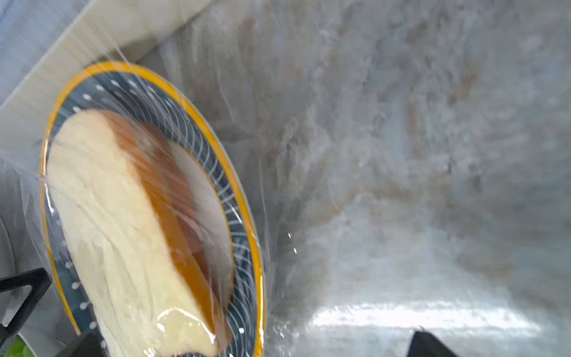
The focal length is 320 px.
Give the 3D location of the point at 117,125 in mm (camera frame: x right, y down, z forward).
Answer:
(-94, -28, 172)

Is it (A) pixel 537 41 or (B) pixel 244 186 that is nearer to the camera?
(A) pixel 537 41

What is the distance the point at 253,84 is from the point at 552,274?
14.1 centimetres

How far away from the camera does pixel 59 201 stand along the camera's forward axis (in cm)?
21.0

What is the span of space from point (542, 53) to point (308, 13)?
0.088 m

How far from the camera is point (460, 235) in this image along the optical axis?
5.23 inches

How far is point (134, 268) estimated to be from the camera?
18.1 cm

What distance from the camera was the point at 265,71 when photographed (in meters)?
0.161

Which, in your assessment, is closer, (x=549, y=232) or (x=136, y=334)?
(x=549, y=232)

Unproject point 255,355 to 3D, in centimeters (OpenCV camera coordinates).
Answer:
(-1.5, 7.7, 15.4)

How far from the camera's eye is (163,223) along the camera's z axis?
0.166 m

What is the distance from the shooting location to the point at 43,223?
0.236m

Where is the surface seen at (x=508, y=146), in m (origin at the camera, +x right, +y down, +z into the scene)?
(0.079, -0.011, 0.121)

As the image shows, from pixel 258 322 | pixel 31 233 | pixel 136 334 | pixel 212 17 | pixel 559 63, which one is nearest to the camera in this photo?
pixel 559 63

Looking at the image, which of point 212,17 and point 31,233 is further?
point 31,233

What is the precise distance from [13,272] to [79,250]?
0.264 m

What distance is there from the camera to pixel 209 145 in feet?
0.493

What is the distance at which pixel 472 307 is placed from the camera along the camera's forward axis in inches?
5.34

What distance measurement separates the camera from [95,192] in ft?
0.610

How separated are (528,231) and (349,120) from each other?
0.075 meters

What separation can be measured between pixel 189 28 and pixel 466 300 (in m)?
0.185

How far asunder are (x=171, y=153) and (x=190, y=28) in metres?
0.069

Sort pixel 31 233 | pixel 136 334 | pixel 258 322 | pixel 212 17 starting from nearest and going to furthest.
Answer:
1. pixel 258 322
2. pixel 212 17
3. pixel 136 334
4. pixel 31 233
